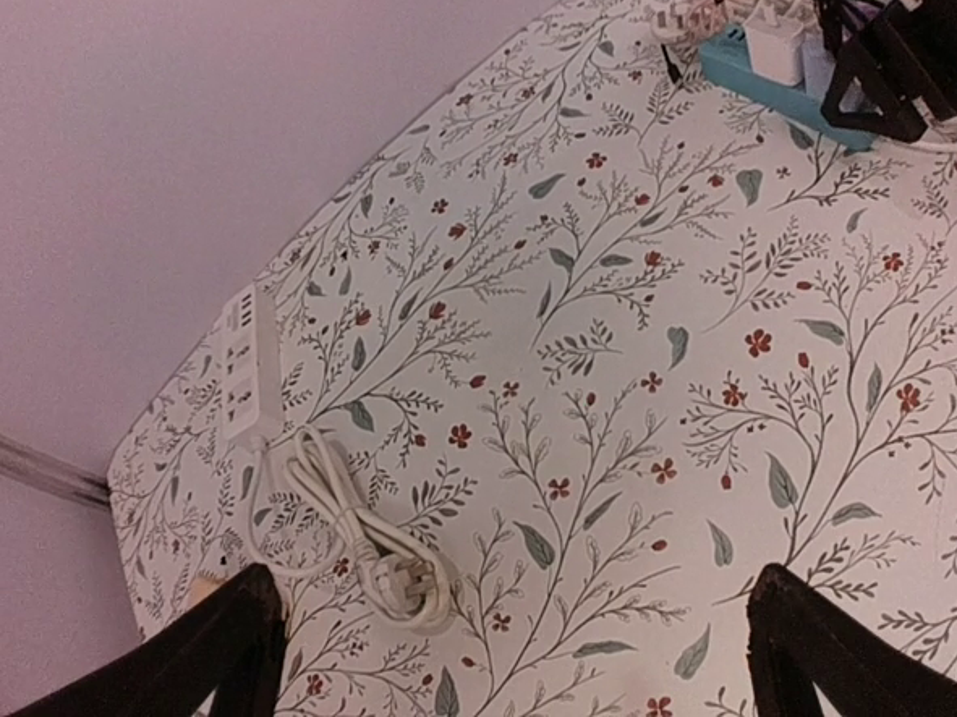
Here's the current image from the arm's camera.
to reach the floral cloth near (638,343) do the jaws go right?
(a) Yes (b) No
(a)
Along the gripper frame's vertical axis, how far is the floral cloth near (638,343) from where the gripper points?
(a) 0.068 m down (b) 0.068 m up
(a)
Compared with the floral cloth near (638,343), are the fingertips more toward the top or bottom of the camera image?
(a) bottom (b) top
(a)
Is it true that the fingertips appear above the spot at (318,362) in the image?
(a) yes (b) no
(b)
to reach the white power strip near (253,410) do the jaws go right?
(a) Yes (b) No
(b)
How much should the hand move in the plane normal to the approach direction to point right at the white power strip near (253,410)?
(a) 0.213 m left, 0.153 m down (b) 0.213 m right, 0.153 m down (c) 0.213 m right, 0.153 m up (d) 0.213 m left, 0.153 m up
(a)
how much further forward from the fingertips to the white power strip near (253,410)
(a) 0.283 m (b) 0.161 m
(a)
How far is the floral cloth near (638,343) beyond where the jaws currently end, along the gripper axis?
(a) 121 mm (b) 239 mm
(b)
